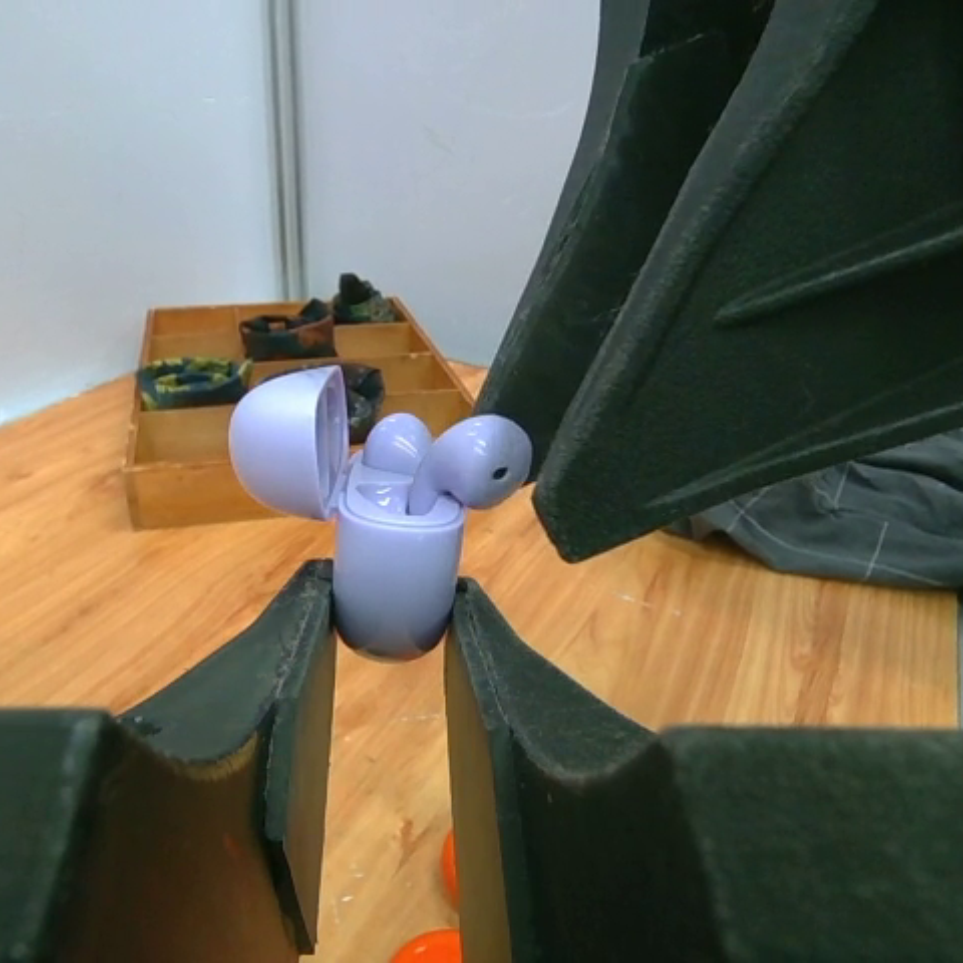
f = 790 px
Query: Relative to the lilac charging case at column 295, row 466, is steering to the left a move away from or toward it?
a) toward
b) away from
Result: a
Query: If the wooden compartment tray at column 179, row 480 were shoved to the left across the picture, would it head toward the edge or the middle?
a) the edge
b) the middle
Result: a
